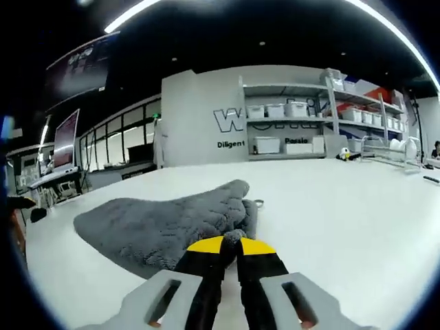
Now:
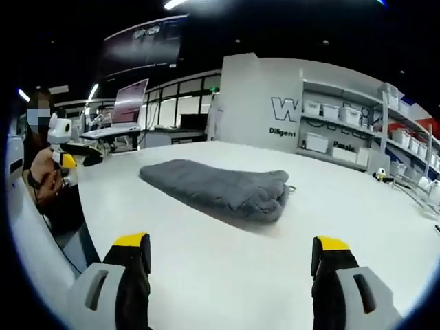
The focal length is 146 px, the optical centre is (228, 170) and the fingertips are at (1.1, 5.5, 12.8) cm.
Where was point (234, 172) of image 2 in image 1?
[180, 199]
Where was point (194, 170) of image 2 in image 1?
[129, 210]
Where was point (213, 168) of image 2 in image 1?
[150, 203]
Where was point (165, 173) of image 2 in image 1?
[97, 221]
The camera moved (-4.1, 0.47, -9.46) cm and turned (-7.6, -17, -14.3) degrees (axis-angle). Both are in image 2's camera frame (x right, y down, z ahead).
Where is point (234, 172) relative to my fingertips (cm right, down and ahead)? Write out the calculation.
In image 1: (180, 199)
Lens distortion: too large to triangulate
Depth by eye ≈ 35.8 cm
Right of the camera ≈ 1.7 cm
Down from the camera ≈ 0.3 cm
From the fingertips = (right, down, depth) - fingertips = (1.7, 0.3, 35.8) - (1.1, 5.5, 12.8) = (0.6, -5.2, 23.0) cm
Is that point where the fingertips would close? no
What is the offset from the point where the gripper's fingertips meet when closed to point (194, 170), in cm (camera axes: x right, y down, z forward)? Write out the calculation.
In image 1: (129, 210)
Lens distortion: too large to triangulate
Depth by eye ≈ 36.7 cm
Right of the camera ≈ -8.5 cm
Down from the camera ≈ -0.2 cm
From the fingertips = (right, down, depth) - fingertips = (-8.5, -0.2, 36.7) - (1.1, 5.5, 12.8) = (-9.6, -5.7, 23.9) cm
Is that point where the fingertips would close? no
